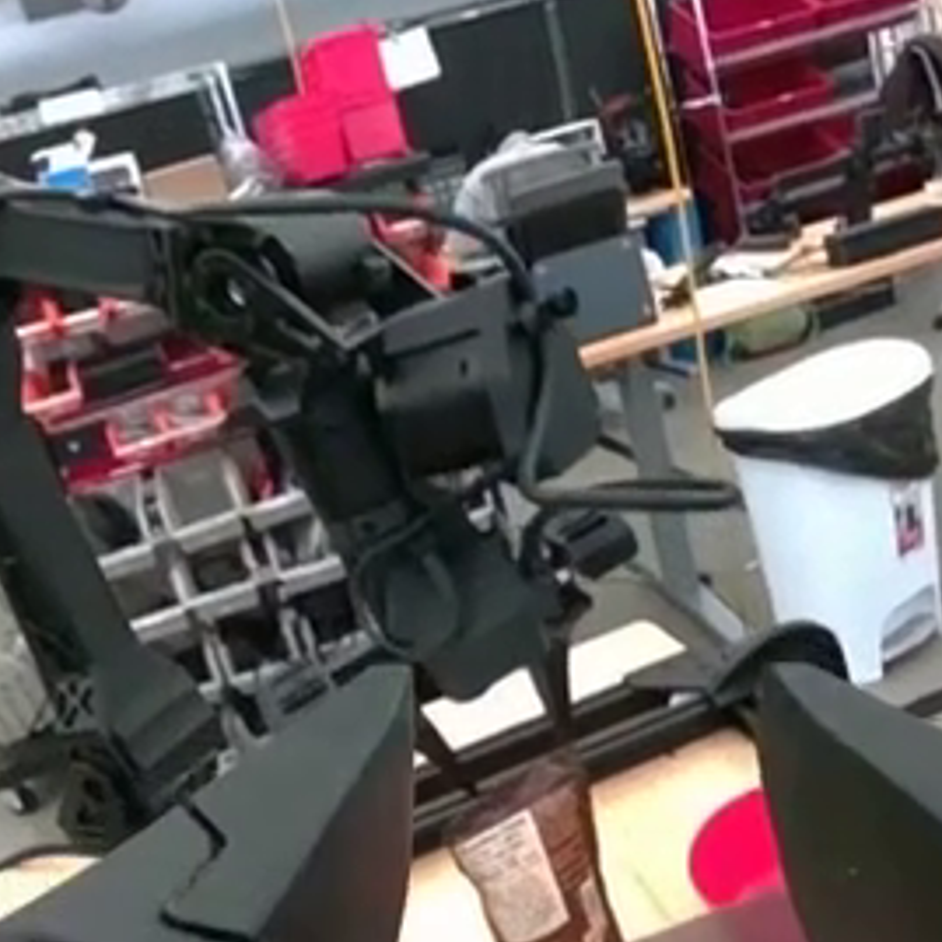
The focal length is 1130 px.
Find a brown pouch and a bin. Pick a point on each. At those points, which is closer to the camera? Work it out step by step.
Brown pouch: at (527, 842), depth ≈ 52.9 cm
Bin: at (831, 425), depth ≈ 209.9 cm
Depths: 52.9 < 209.9
Closer: brown pouch
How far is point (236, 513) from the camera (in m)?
2.254
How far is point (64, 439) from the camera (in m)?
2.271
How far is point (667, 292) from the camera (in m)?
2.458
